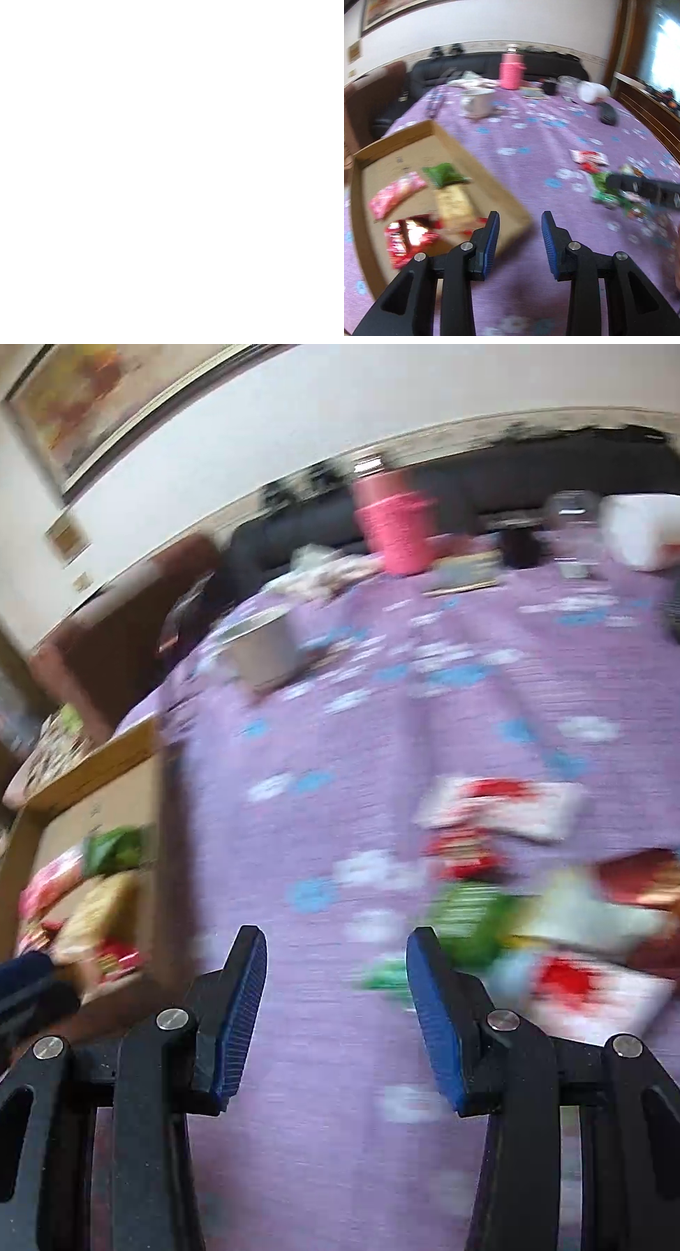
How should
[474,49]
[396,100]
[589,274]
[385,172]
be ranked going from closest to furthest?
[589,274] < [385,172] < [396,100] < [474,49]

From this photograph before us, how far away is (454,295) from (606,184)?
0.176 meters

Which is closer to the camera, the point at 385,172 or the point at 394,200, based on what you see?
the point at 394,200

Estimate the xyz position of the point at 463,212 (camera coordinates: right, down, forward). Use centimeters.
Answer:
(-5.3, 4.8, 16.3)

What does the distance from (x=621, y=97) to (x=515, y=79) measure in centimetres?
119.7

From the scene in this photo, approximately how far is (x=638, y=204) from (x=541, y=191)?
0.173 m

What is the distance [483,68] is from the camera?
125.2 cm

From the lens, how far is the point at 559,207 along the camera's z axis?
0.213 meters

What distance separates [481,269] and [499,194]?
13.7 centimetres

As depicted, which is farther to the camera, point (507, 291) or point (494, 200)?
point (494, 200)

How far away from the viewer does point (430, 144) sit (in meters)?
0.298

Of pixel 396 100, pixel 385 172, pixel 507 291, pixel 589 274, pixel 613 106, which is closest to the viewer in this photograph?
pixel 589 274

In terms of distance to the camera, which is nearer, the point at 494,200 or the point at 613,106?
the point at 494,200

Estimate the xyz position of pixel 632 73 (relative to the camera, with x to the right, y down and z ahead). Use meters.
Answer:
(1.149, -0.936, 0.998)

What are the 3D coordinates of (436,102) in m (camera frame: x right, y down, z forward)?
(-0.256, -0.219, 0.458)

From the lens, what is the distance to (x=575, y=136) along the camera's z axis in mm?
341

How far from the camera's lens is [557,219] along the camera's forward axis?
198mm

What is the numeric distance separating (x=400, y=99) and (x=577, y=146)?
1.609m

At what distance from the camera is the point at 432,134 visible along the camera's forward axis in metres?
0.322

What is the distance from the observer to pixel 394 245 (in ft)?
0.401

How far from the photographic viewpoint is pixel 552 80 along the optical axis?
538 millimetres

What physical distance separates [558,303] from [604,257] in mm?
111

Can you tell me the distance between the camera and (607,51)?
1.280m
